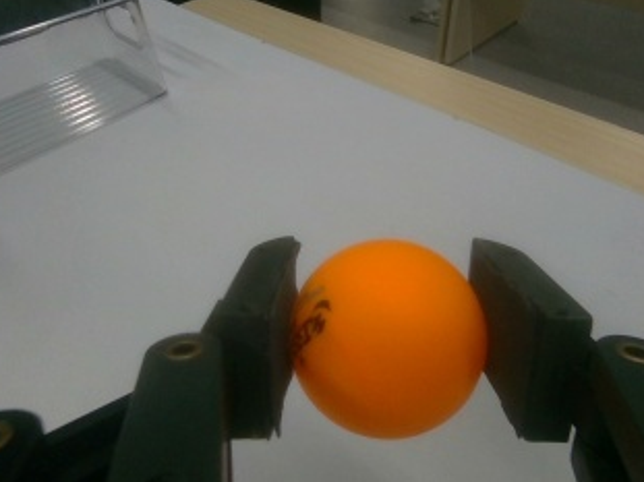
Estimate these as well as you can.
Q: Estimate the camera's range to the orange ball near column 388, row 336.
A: 74 mm.
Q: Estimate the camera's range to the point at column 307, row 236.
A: 245 mm.
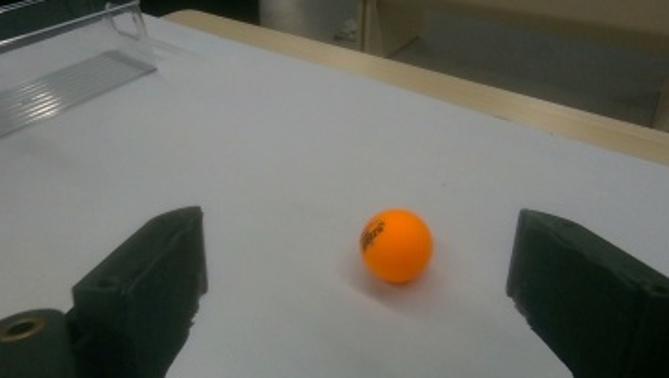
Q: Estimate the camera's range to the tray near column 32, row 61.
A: 344 mm.
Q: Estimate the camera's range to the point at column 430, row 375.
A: 196 mm.
